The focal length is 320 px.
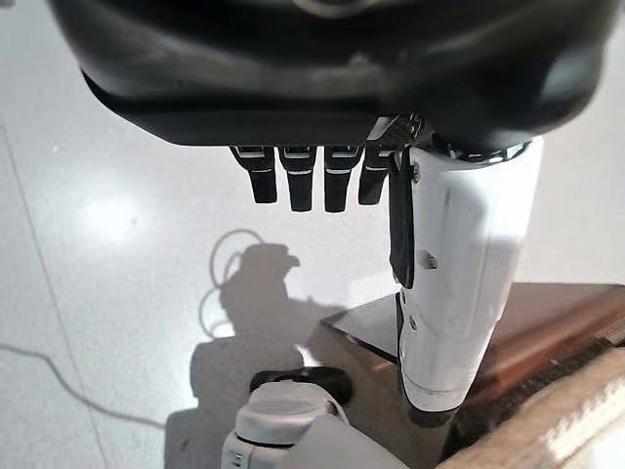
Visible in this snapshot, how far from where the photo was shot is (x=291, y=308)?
0.571 metres

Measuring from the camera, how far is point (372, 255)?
2.062 feet

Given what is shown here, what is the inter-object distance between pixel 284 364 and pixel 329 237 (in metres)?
0.243

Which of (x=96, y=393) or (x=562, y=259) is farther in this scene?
(x=562, y=259)

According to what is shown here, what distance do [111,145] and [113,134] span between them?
2.3cm

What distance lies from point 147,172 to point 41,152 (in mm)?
179

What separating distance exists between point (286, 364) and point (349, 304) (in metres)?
0.153

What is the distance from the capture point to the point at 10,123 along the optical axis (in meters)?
0.558

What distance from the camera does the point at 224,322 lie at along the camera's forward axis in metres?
0.544

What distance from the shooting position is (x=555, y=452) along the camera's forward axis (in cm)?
21.2

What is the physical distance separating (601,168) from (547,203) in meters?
0.206

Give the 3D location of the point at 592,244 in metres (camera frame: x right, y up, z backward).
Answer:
(0.628, -0.032, -0.723)

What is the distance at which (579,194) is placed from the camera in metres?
0.745

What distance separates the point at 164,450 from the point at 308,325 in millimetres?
286

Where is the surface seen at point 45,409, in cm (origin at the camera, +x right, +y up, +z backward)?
(-40.7, -26.5, -46.3)

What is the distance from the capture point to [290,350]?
0.553 m

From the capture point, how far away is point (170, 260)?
0.553 meters

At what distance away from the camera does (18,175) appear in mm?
538

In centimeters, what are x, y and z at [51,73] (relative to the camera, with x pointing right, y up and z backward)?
(-51.4, 30.1, -59.8)
